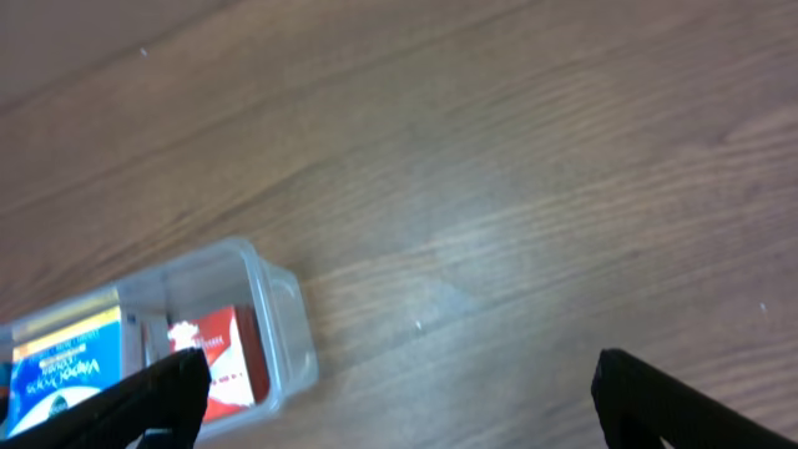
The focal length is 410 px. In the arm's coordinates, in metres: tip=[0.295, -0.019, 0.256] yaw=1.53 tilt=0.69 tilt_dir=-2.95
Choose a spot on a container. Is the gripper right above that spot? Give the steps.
Container: pixel (220, 276)
Where the gripper would land: (454, 337)
Gap right in the picture ≈ -0.205 m
Gap up in the picture ≈ 0.052 m
Picture right, in the arm's axes = (cos(yaw), sin(yaw)) = (cos(1.53), sin(1.53)) = (0.041, 0.999)
Picture up, in the arm's axes = (-sin(yaw), cos(yaw)) = (-0.999, 0.041)
Move = gap right × picture right + gap up × picture up = -0.205 × (0.041, 0.999) + 0.052 × (-0.999, 0.041) = (-0.060, -0.203) m
New position = tip + move = (0.295, -0.019) + (-0.060, -0.203) = (0.235, -0.222) m
Length of the move = √((-0.060)² + (-0.203)²) = 0.212 m
Lined up (within 0.02 m)? 0.212 ≥ 0.02, so no
